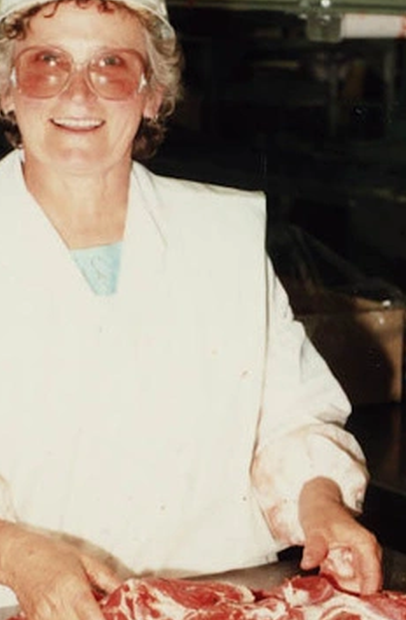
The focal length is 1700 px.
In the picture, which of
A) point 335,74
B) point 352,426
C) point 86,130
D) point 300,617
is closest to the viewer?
point 300,617

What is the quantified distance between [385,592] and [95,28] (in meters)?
0.86

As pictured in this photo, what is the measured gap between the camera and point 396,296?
3788 millimetres

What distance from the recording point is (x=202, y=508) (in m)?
2.43

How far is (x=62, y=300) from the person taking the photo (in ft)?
7.64

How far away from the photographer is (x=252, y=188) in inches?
237

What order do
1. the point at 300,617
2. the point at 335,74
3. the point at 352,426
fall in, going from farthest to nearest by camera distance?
the point at 335,74, the point at 352,426, the point at 300,617

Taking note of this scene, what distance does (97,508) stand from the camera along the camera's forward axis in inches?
93.1

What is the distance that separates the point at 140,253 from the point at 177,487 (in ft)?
1.11

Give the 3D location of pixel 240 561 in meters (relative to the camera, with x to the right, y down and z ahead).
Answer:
(0.06, 0.36, 2.46)

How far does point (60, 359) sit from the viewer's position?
2328mm

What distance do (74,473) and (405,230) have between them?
117 inches

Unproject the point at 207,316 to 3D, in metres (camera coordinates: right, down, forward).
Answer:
(0.01, 0.01, 2.44)

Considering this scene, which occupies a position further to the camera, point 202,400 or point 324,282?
point 324,282

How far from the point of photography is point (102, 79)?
2335 millimetres

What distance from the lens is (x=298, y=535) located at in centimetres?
234

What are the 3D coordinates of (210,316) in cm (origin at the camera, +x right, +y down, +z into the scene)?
(1, 1, 244)

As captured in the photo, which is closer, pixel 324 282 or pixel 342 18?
pixel 342 18

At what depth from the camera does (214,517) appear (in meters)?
2.44

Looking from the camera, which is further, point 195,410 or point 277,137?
point 277,137

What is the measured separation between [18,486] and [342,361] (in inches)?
58.5

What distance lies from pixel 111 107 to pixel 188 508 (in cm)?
58

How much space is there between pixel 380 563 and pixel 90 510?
452 millimetres
